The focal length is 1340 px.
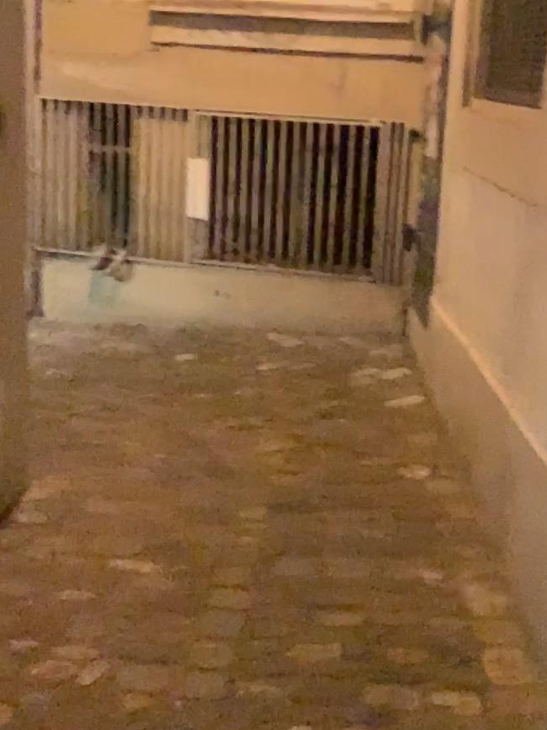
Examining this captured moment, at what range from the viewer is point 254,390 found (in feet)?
13.7

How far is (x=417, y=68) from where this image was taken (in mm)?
4622

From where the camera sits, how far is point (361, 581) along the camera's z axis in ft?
9.21

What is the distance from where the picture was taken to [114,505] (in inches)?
126

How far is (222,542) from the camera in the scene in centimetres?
299

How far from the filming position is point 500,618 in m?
2.63

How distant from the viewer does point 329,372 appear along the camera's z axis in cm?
439

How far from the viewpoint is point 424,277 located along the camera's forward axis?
4720 mm
